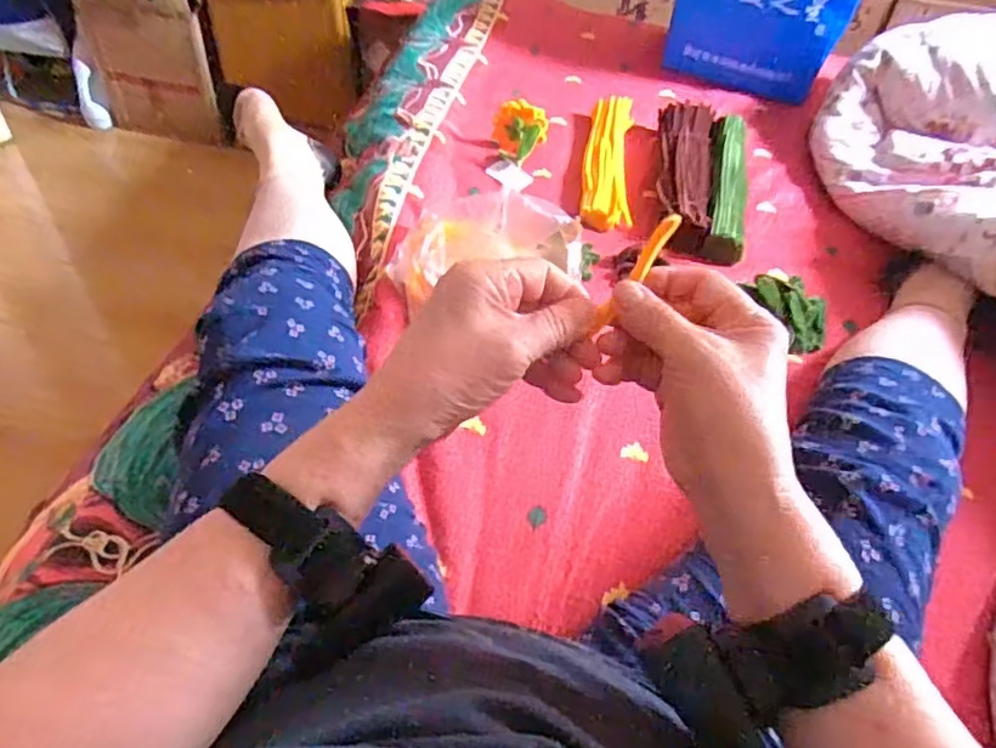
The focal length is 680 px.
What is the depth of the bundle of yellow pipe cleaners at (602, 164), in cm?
94.0
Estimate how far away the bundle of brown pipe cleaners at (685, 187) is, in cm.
93.1
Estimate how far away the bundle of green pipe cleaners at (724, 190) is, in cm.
91.9
